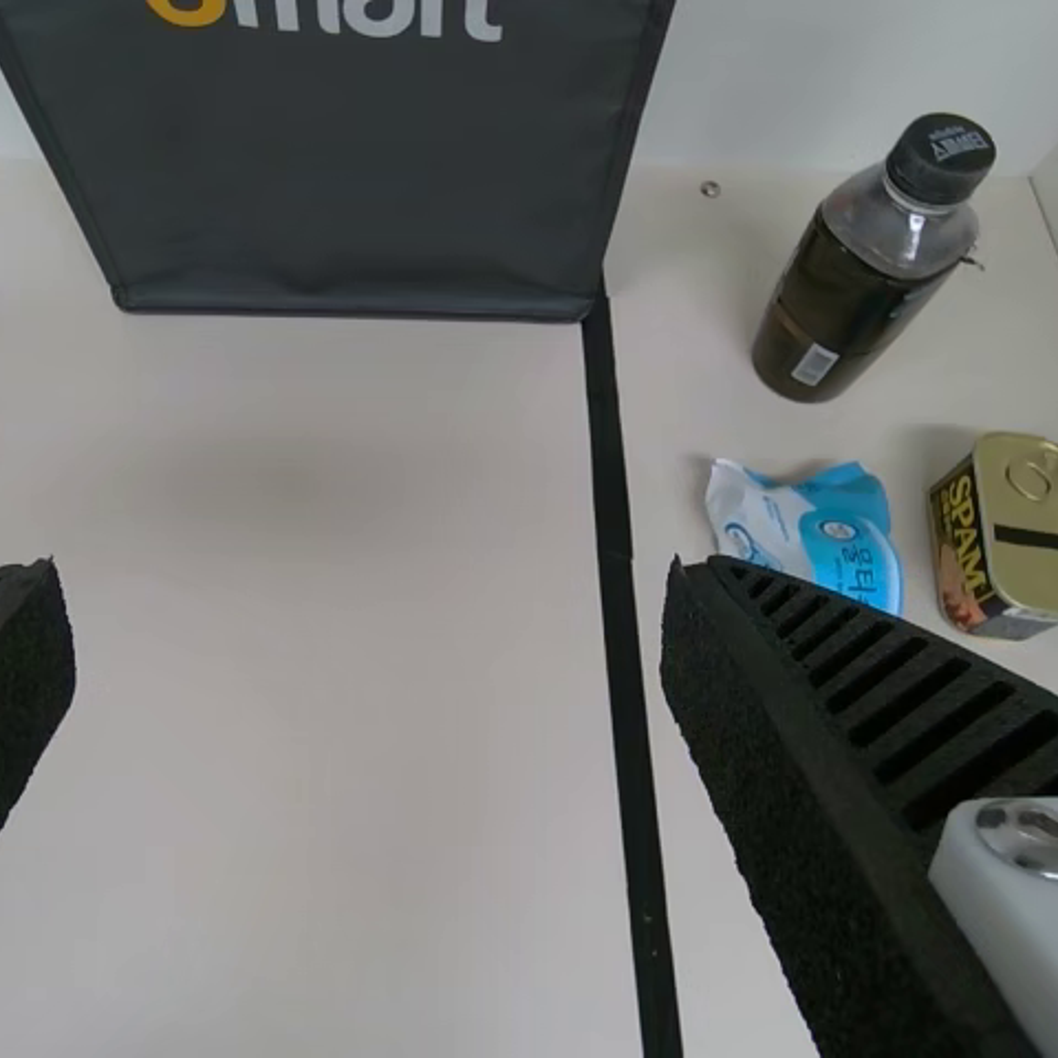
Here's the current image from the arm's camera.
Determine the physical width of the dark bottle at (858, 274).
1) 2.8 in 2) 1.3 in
1)
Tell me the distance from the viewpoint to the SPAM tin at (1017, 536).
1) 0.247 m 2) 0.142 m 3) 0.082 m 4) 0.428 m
4)
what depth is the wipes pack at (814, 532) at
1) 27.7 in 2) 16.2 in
2)
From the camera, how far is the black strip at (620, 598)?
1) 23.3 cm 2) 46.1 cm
2)
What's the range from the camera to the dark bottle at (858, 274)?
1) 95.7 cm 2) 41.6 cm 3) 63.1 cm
2)
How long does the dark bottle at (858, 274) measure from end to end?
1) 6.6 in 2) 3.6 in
1)
